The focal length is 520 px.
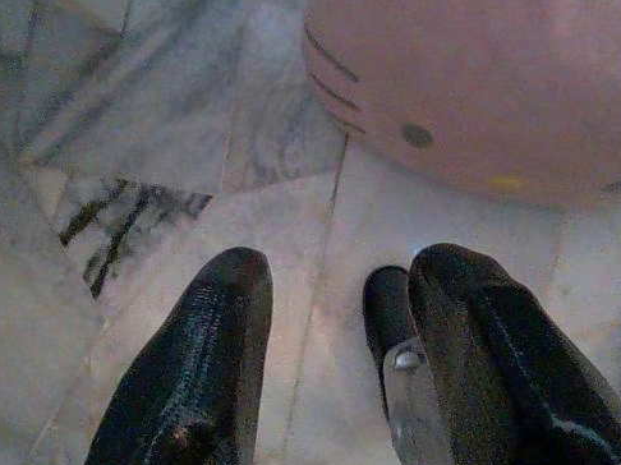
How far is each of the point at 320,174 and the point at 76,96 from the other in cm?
33.7

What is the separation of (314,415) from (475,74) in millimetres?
447

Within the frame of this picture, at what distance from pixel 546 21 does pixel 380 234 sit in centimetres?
34.4

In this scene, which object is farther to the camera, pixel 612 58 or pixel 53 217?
pixel 53 217

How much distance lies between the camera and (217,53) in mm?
652

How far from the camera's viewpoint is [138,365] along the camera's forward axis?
0.213 feet

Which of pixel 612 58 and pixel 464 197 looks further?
pixel 464 197

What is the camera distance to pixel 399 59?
379 millimetres

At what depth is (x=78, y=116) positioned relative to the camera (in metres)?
0.67

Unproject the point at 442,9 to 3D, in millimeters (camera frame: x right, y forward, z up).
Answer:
(84, 329, 141)

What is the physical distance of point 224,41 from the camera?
0.65m

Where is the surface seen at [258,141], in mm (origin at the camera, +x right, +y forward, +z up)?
(-64, 643, 113)

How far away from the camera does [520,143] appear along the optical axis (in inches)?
16.08

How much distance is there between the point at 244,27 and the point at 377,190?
264mm

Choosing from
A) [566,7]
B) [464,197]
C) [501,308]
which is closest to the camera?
[501,308]

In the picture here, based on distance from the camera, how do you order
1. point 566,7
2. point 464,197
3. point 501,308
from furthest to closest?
point 464,197 → point 566,7 → point 501,308

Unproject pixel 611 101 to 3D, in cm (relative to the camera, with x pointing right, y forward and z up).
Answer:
(19.7, 34.0, 8.6)

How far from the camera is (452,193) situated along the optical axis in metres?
0.61

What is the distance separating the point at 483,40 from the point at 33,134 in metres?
0.59

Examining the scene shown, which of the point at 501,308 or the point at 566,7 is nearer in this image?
the point at 501,308

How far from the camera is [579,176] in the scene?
1.459ft

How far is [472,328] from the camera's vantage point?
0.231ft

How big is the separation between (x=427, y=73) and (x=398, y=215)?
0.27 m
